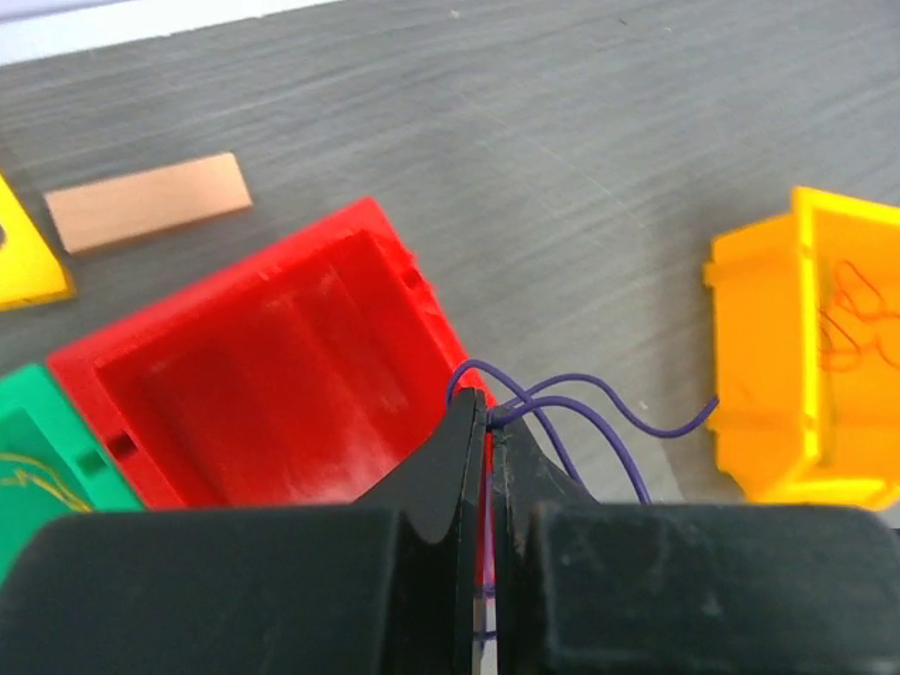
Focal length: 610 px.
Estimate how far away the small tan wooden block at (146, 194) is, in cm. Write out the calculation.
True span ≈ 2.6 cm
Edges: (141, 172), (156, 231)
Span in the image = √((156 − 141)² + (231 − 172)²) = 61 px
Depth = focal length × true span ÷ span in the image = 610 × 2.6 ÷ 61 = 26.0 cm
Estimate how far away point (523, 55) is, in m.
0.348
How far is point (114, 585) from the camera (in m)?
0.032
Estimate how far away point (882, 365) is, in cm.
38.0
